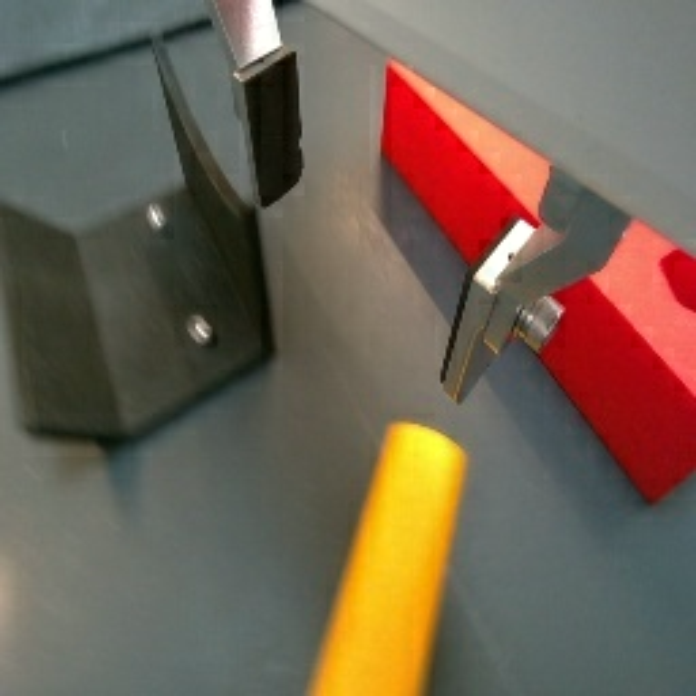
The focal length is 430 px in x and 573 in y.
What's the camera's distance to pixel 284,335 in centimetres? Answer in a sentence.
From the viewpoint of this photo, pixel 284,335 is 23.0 cm away.
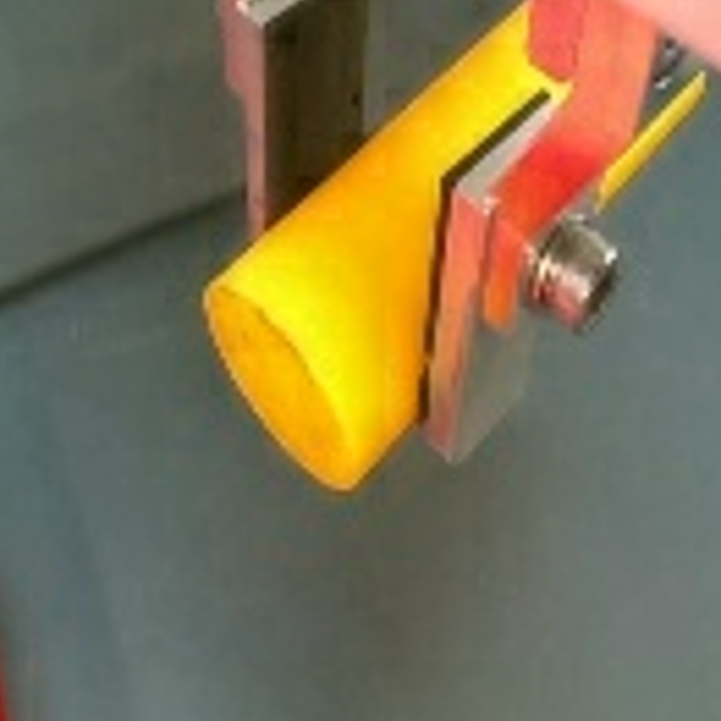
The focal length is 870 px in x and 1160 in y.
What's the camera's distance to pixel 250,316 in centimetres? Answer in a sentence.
From the viewpoint of this photo, pixel 250,316 is 13.1 cm away.
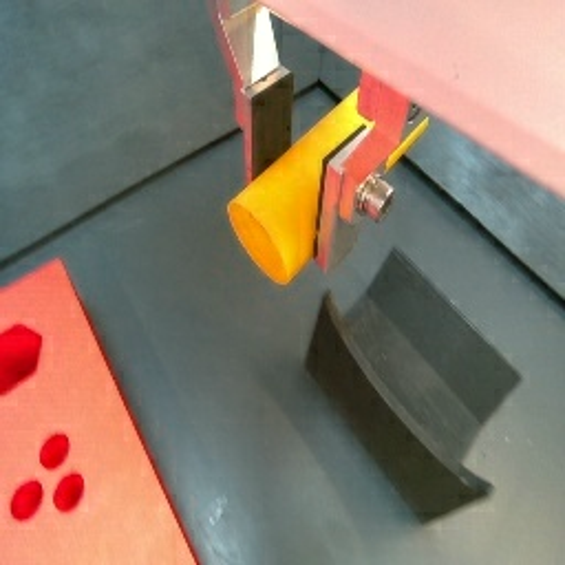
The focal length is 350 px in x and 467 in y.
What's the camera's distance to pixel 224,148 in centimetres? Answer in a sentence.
From the viewpoint of this photo, pixel 224,148 is 38.4 cm away.
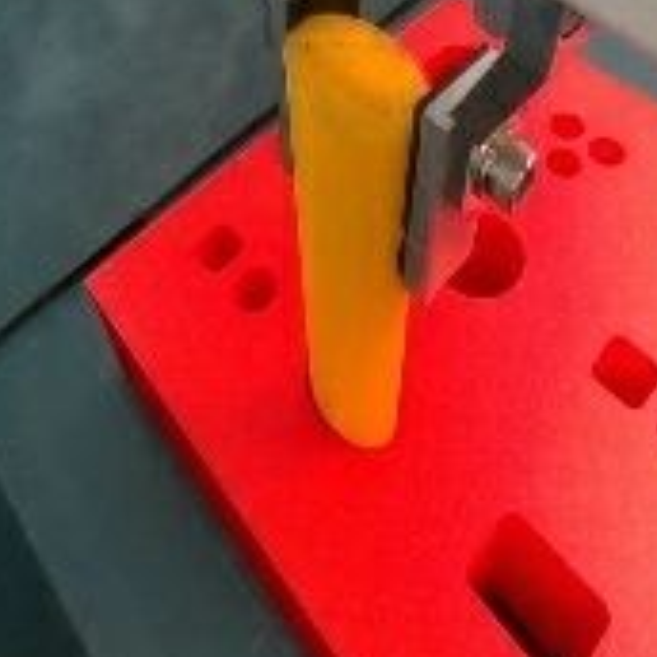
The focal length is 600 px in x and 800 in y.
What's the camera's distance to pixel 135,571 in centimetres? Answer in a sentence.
From the viewpoint of this photo, pixel 135,571 is 23.4 cm away.
